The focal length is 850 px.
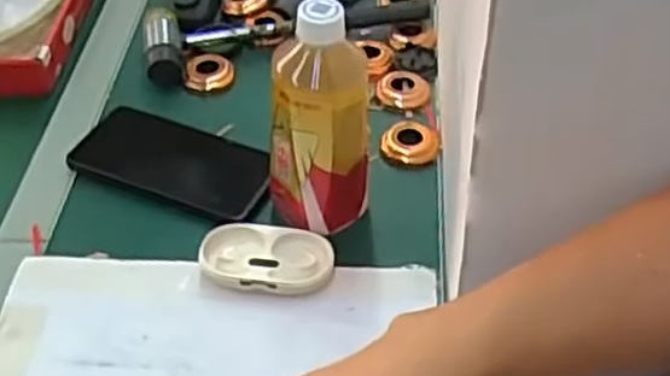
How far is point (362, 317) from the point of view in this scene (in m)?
0.595

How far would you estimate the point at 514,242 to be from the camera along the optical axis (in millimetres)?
484

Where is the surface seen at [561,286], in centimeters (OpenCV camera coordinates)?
(10.4, 4.5, 38.7)

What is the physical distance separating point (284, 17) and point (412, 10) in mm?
125

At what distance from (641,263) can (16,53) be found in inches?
24.24

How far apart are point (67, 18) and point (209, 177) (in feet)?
0.906

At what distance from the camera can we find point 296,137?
58.0cm

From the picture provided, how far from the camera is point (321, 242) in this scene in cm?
62.7

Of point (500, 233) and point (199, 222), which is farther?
point (199, 222)

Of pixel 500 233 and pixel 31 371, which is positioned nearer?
pixel 500 233

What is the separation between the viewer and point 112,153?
0.694 m

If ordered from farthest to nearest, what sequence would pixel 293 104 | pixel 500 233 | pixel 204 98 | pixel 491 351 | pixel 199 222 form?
pixel 204 98, pixel 199 222, pixel 293 104, pixel 500 233, pixel 491 351

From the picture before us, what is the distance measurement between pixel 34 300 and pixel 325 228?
0.696 feet

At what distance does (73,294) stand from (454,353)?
0.329m

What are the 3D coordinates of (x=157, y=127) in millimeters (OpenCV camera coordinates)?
(-150, -52, 724)

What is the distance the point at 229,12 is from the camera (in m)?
0.841

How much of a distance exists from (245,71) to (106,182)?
0.177m

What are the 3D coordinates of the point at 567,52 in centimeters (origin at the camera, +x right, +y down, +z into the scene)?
(11.0, -6.4, 39.6)

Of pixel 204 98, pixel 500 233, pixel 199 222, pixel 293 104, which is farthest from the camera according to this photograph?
pixel 204 98

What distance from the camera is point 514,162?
0.443 m

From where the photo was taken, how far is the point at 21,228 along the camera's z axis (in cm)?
66.2

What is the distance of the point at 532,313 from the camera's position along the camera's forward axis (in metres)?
0.382
